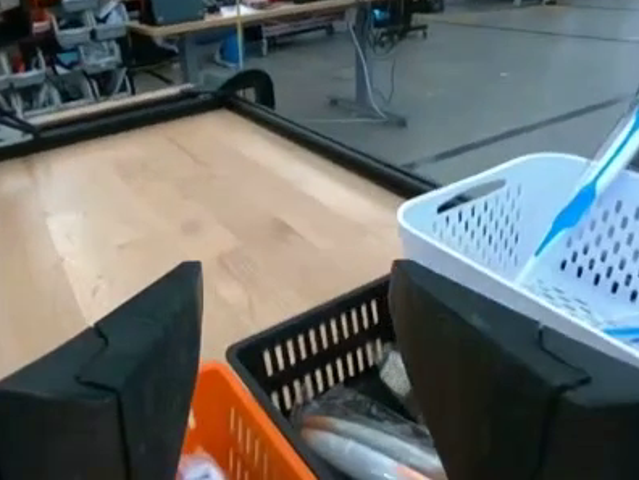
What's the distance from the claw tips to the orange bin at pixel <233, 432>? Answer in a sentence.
The straight-line distance between the gripper tips and the orange bin is 14.8 cm.
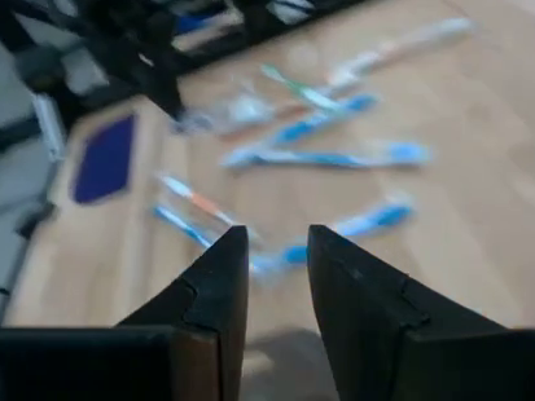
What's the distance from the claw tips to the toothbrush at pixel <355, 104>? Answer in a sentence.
The straight-line distance between the gripper tips and the toothbrush at pixel <355, 104> is 39.9 cm.
